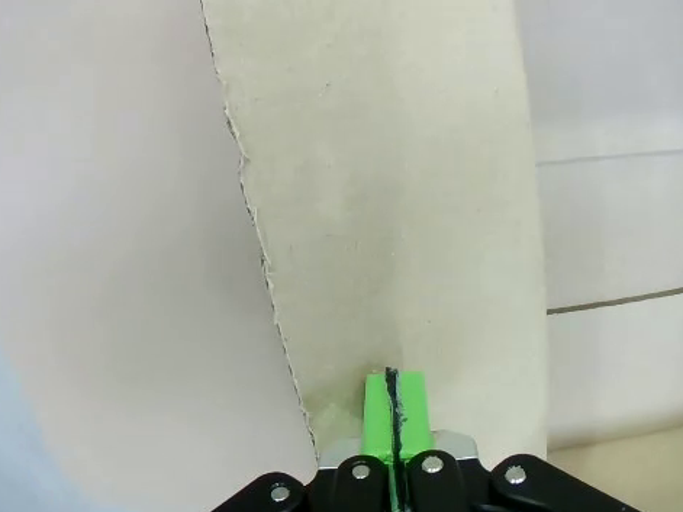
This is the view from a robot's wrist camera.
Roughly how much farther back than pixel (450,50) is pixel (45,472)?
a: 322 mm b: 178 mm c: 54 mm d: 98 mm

a

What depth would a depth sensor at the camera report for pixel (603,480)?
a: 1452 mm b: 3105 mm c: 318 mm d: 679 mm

c

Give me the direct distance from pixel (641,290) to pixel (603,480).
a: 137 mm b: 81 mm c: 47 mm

a

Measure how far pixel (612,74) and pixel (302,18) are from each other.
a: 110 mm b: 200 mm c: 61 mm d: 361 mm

b

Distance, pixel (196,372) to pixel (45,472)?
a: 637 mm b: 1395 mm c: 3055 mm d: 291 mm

d

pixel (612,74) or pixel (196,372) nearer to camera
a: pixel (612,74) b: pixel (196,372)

a

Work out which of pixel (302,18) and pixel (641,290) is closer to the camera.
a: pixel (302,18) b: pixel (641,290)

a

